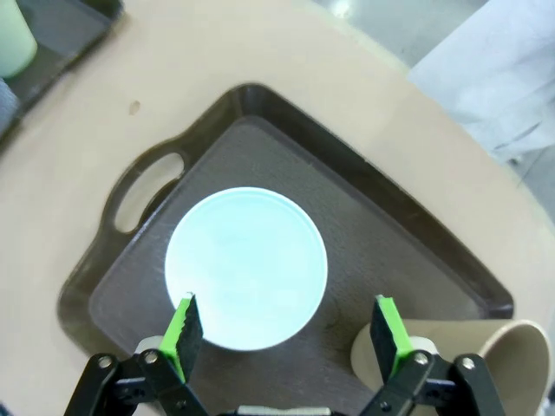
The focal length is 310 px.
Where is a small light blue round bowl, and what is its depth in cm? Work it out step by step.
Pixel: (247, 268)
Opposite edges: (191, 208), (303, 326)
Span in pixels = √((303 - 191)² + (326 - 208)²) = 163 px
Actual span ≈ 11.1 cm
Distance = focal length × actual span / span in pixels = 310 × 11.1 / 163 = 21.1 cm
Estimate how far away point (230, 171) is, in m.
0.27
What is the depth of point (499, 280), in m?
0.28
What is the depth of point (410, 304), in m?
0.28
